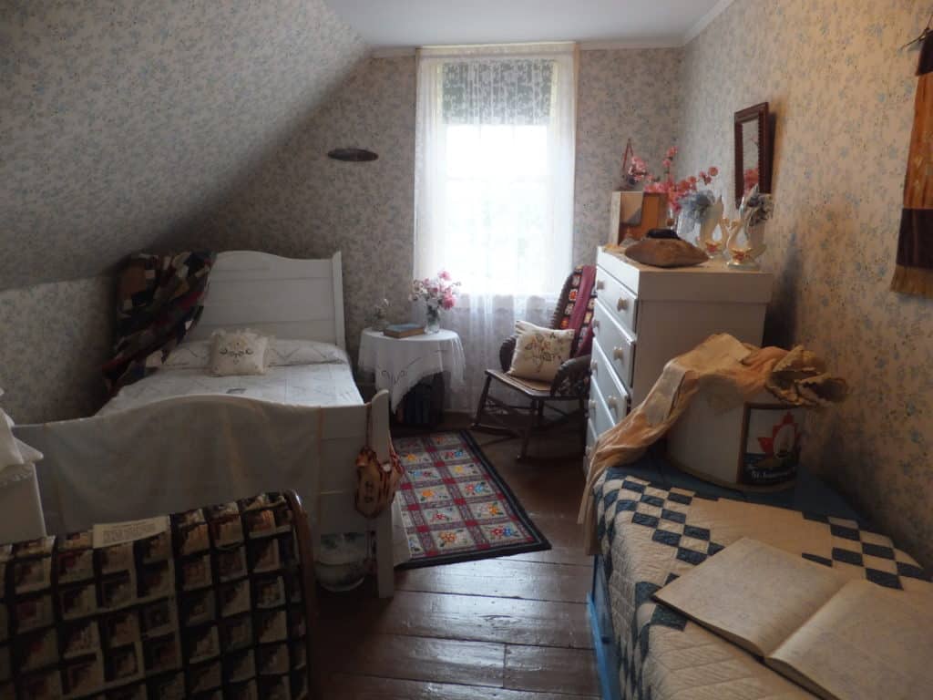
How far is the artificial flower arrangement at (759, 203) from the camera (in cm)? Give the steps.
Edges: (756, 184), (756, 225)
Actual span ≈ 13.3 cm
Apparent span = 225 - 184 = 41 px
Focal length ≈ 640 px
Distance = focal length · actual span / apparent span = 640 · 13.3 / 41 = 207.6 cm
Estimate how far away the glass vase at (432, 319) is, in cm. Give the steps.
Edges: (432, 304), (431, 333)
Actual span ≈ 18.9 cm
Apparent span = √((432 - 431)² + (333 - 304)²) = 29 px
Distance = focal length · actual span / apparent span = 640 · 18.9 / 29 = 417.1 cm
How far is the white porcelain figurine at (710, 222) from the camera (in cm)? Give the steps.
Edges: (715, 197), (715, 256)
Actual span ≈ 21.7 cm
Apparent span = 256 - 197 = 59 px
Distance = focal length · actual span / apparent span = 640 · 21.7 / 59 = 235.4 cm
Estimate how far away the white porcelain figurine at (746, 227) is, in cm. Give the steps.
Edges: (756, 186), (741, 267)
Actual span ≈ 27.2 cm
Apparent span = √((756 - 741)² + (267 - 186)²) = 82 px
Distance = focal length · actual span / apparent span = 640 · 27.2 / 82 = 212.3 cm
